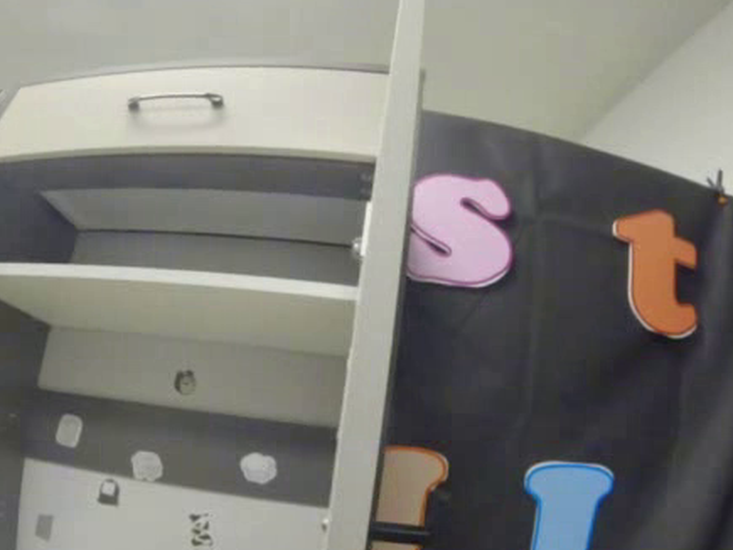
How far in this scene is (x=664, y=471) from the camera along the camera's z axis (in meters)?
0.68

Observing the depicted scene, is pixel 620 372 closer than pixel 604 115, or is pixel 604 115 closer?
pixel 620 372

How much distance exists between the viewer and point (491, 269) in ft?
2.63

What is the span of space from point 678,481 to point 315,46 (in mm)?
1580

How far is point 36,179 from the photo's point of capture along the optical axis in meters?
0.58

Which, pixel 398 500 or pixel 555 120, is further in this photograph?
pixel 555 120

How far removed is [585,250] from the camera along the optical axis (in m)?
0.83

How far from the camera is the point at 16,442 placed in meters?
0.61

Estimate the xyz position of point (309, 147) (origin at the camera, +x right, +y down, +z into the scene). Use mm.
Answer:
(-55, -148, 531)

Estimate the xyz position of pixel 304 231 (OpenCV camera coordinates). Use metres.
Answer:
(-0.081, -0.067, 0.716)

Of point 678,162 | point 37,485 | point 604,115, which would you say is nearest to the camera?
point 37,485

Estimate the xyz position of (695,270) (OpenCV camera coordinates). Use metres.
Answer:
(0.563, -0.044, 0.819)

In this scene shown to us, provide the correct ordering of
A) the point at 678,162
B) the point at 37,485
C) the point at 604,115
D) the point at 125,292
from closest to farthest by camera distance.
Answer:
the point at 125,292
the point at 37,485
the point at 678,162
the point at 604,115

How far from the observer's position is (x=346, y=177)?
56.3 cm

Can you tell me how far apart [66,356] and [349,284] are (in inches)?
17.20

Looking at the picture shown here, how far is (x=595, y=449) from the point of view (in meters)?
0.70

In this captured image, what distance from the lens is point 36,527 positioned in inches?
23.74

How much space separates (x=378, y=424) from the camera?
0.20 meters

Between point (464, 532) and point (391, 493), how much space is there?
0.405 ft

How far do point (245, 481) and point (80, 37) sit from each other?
63.61 inches

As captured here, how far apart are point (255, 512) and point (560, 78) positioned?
5.354 ft

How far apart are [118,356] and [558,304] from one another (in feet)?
2.17

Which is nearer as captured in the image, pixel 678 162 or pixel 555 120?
pixel 678 162
